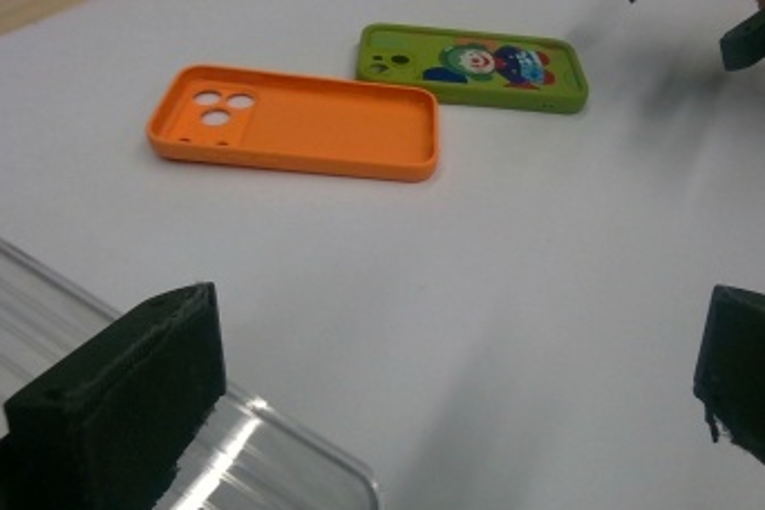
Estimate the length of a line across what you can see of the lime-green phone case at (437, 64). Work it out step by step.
True size: about 15.0 cm
Opposite edges: (358, 57), (585, 78)
Size in pixels = sqrt((585 - 358)^2 + (78 - 57)^2) = 228 px
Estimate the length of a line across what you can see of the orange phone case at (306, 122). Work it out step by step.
True size: about 15.6 cm
Opposite edges: (156, 109), (437, 135)
Size in pixels = sqrt((437 - 156)^2 + (135 - 109)^2) = 282 px
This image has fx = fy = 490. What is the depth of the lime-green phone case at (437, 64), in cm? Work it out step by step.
Depth = focal length * true size / size in pixels = 490 * 15.0 / 228 = 32.2 cm
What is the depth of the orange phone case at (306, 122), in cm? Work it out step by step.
Depth = focal length * true size / size in pixels = 490 * 15.6 / 282 = 27.1 cm
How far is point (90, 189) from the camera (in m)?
0.238
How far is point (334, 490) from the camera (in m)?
0.165
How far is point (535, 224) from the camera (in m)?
0.251
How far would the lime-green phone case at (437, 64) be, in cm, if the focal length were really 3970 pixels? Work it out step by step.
Depth = focal length * true size / size in pixels = 3970 * 15.0 / 228 = 261.2 cm
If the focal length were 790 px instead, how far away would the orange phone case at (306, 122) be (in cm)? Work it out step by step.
Depth = focal length * true size / size in pixels = 790 * 15.6 / 282 = 43.7 cm
